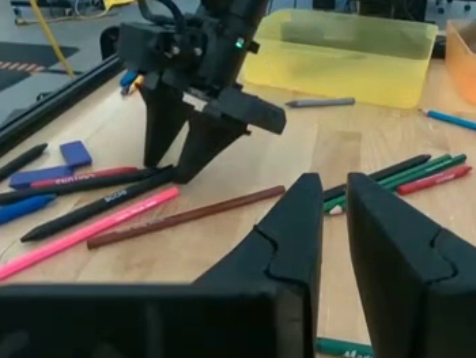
For a straight-on approach to the pink pencil, shift the end effector 16.9 cm left and 13.9 cm down.
To line up with the blue eraser located at (x=75, y=153), the gripper must shift left.
The remaining forward travel before the fingers are even with the pink pencil is 18.3 cm.
Along where the gripper points, the separation between its tips and the grey pen located at (x=305, y=102) is 42.4 cm.
